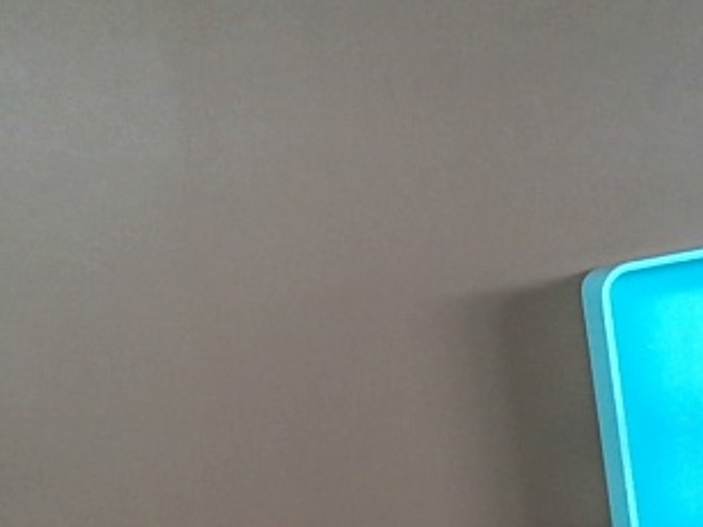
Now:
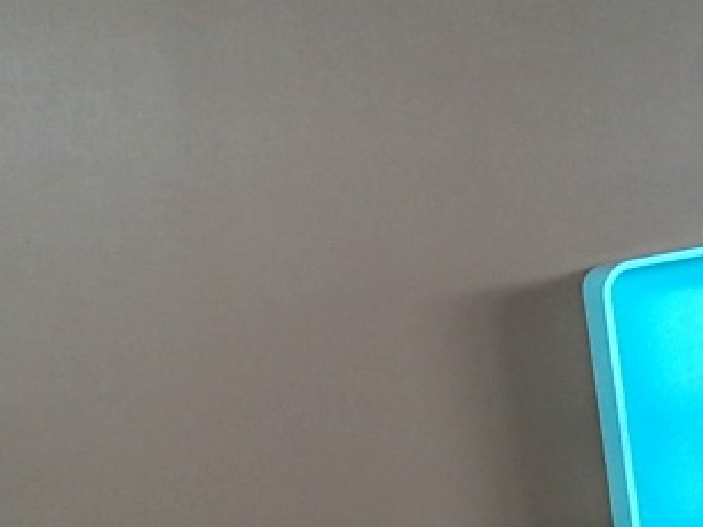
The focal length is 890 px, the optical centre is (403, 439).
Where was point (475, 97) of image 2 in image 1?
[474, 101]
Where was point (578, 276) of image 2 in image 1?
[577, 278]
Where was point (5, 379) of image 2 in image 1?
[7, 381]
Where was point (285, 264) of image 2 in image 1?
[285, 267]
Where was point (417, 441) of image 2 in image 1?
[417, 443]
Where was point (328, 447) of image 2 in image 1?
[328, 450]
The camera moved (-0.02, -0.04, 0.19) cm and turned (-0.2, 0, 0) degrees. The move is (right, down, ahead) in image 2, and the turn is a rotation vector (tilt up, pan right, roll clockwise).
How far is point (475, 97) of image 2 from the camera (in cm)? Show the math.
Match in image 1: (474, 101)
Lens distortion: small
Corrected for the turn = (474, 101) rotated by (0.2, 0, 0) degrees = (474, 97)
Disparity in x = 474 − 475 = -1 px, too small to triangulate
Depth ≈ 49.5 cm
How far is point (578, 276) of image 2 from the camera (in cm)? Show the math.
Match in image 1: (577, 278)
Lens distortion: small
Corrected for the turn = (577, 278) rotated by (0.2, 0, 0) degrees = (577, 275)
Disparity in x = 577 − 578 = -1 px, too small to triangulate
Depth ≈ 52.1 cm
